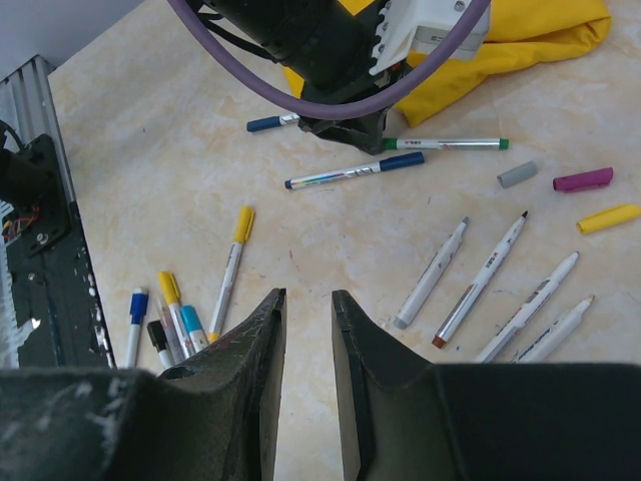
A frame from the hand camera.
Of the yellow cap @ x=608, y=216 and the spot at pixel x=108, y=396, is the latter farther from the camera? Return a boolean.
False
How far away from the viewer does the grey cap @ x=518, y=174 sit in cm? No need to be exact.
I'd estimate 33 centimetres.
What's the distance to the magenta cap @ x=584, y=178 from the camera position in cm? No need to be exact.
Roughly 31 centimetres from the viewpoint.
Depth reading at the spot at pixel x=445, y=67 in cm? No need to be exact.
Approximately 38 centimetres.
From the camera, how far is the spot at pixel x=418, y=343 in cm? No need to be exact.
It's roughly 32 centimetres from the lens.
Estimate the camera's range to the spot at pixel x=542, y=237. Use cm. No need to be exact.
About 32 centimetres.
